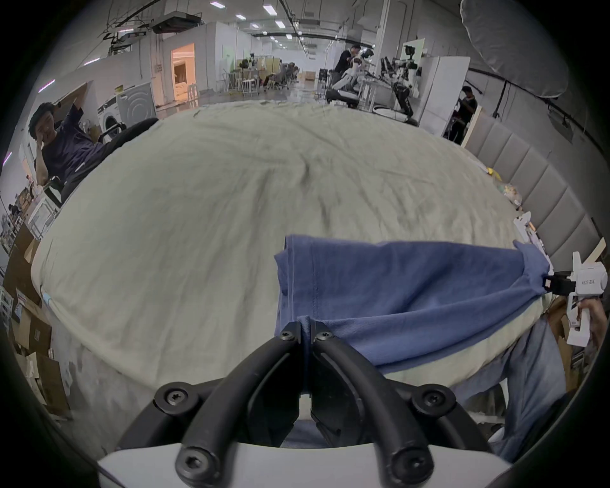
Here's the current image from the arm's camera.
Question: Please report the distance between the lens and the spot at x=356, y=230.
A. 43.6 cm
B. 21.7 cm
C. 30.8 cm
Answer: B. 21.7 cm

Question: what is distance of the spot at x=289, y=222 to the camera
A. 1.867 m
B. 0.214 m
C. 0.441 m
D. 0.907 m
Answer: B. 0.214 m

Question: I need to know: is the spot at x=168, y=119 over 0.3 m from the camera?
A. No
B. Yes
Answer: B. Yes

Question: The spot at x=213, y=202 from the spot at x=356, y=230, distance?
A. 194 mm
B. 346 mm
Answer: A. 194 mm

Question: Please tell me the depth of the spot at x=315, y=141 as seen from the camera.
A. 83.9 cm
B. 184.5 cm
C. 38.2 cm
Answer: C. 38.2 cm

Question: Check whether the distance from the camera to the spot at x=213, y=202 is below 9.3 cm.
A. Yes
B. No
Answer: B. No

